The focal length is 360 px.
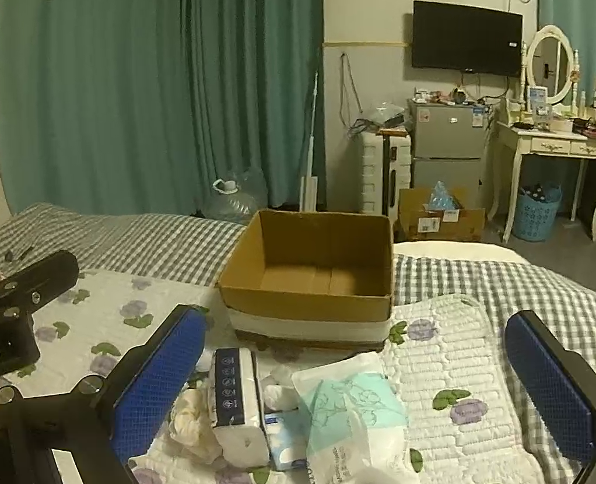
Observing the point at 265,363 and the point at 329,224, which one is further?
the point at 329,224

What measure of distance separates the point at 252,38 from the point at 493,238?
6.556 ft

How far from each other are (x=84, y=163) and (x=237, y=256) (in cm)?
122.6

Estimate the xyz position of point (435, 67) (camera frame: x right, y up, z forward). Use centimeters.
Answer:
(81.7, 105.7, 188.9)

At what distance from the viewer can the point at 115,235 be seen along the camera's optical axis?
0.770 meters

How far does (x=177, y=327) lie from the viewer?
100 millimetres

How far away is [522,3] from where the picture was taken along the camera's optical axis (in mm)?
1592

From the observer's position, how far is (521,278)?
0.519 metres

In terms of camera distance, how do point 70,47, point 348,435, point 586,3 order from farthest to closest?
1. point 586,3
2. point 70,47
3. point 348,435

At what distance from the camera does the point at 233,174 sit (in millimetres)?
2452

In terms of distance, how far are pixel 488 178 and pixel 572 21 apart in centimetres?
128.1

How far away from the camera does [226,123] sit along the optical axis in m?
2.330

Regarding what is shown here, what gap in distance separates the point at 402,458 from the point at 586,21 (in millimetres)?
2700

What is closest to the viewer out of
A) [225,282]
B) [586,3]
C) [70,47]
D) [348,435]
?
[348,435]

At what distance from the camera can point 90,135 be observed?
1.349 meters

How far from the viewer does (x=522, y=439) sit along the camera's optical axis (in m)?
0.302

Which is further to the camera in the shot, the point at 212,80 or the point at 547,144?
the point at 212,80

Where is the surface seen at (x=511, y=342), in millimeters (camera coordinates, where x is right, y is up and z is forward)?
(65, -34, 96)

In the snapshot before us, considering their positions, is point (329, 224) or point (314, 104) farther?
point (314, 104)

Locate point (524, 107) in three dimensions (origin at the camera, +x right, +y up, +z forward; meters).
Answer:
(1.370, 0.814, 1.772)

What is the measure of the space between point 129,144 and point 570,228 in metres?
2.769

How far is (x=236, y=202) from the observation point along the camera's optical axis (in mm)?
1844

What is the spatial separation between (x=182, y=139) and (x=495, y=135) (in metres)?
2.022
